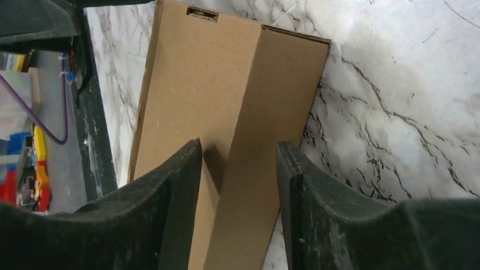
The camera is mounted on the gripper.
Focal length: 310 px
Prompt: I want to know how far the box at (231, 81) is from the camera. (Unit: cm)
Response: 13.9 centimeters.

